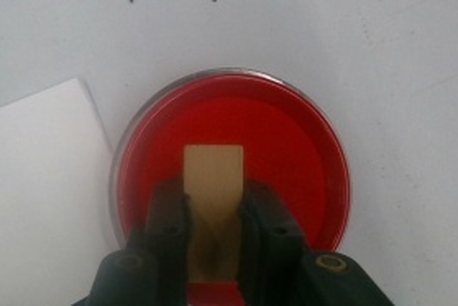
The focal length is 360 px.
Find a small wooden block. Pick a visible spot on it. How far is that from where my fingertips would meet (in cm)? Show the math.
Where the fingertips would meet: at (208, 218), depth ≈ 11.2 cm
Small wooden block: at (212, 162), depth ≈ 9.1 cm
Ahead = object depth − fingertip depth = 9.1 − 11.2 = -2.1 cm
Right of the fingertips ≈ -0.1 cm
Down from the fingertips ≈ -1.5 cm
Straight-line distance = √(ahead² + right² + down²) = √((-2.1)² + (-0.1)² + (-1.5)²) = 2.6 cm
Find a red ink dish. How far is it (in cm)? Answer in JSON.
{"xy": [227, 106], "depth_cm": 11.4}
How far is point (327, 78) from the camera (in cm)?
13.1
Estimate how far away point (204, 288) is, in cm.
9.5
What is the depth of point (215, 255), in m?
0.09
